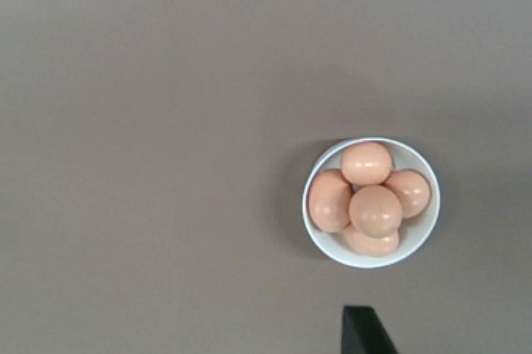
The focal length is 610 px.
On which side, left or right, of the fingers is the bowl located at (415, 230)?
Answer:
Going by the photo, right.
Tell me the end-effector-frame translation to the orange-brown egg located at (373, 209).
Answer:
It's 0.147 m right, 0.068 m down and 0.321 m forward.
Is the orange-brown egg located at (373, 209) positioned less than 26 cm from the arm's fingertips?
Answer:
no
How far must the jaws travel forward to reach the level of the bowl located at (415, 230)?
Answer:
About 0.355 m.
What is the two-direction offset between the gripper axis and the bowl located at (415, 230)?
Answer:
The alignment correction needed for the bowl located at (415, 230) in gripper coordinates is 0.195 m right and 0.097 m down.
